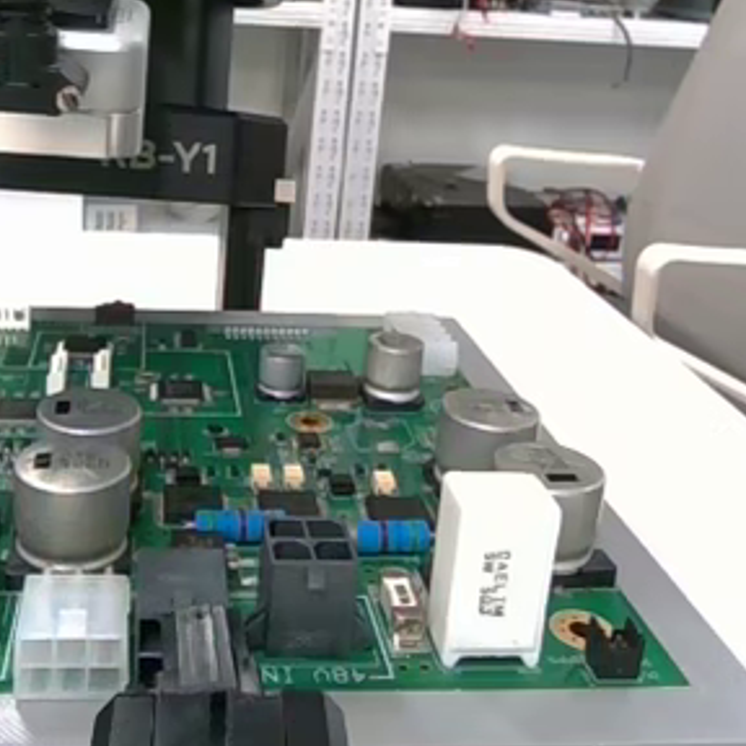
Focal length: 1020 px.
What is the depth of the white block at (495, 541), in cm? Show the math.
Actual size ≈ 2.8 cm
Opposite edges: (485, 657), (502, 471)
Size in the image = sqrt((502 - 485)^2 + (657 - 471)^2) = 187 px
Depth = focal length * actual size / size in the image = 1020 * 2.8 / 187 = 15.3 cm
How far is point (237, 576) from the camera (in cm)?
16.9
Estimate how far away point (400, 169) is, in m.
2.931
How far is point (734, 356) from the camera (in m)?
1.257
